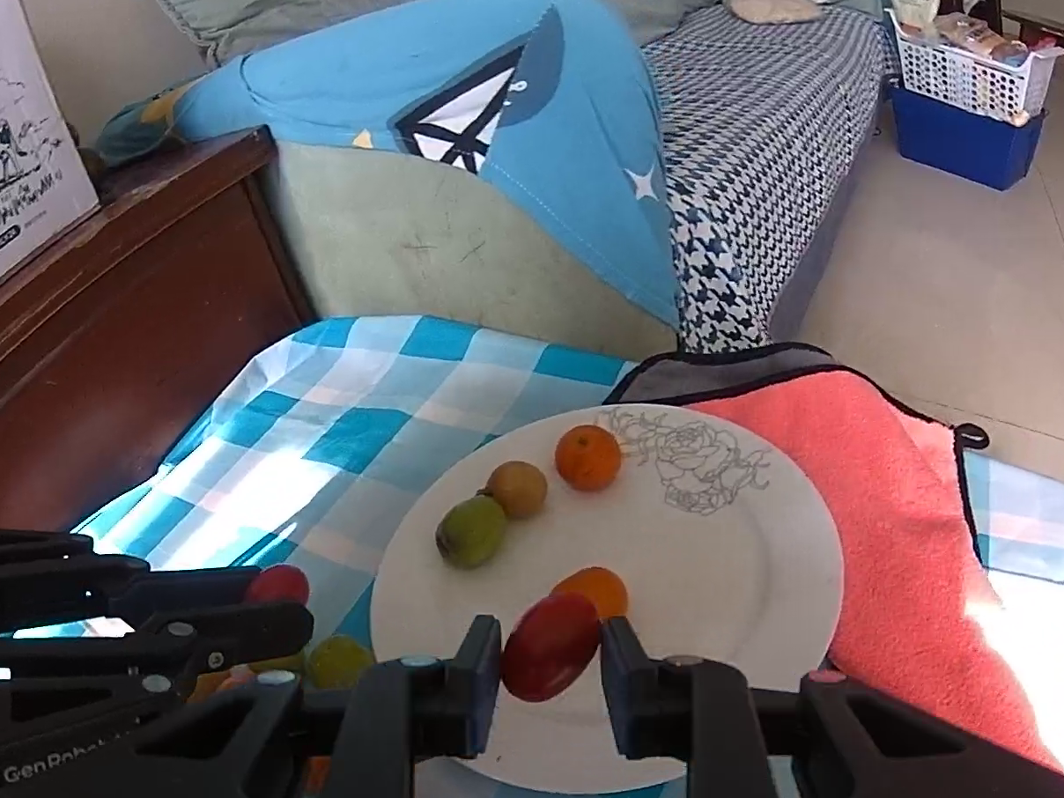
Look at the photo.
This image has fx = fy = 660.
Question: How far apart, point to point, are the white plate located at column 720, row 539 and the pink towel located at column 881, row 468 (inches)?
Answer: 3.2 inches

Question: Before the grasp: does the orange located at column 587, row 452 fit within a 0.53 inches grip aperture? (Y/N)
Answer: N

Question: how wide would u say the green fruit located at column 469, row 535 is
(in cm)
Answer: 3.3 centimetres

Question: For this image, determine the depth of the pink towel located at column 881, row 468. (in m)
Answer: 0.266 metres

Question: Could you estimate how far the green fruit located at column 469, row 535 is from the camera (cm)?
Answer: 28.9 centimetres

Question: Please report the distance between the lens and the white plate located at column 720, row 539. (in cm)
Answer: 28.2 centimetres

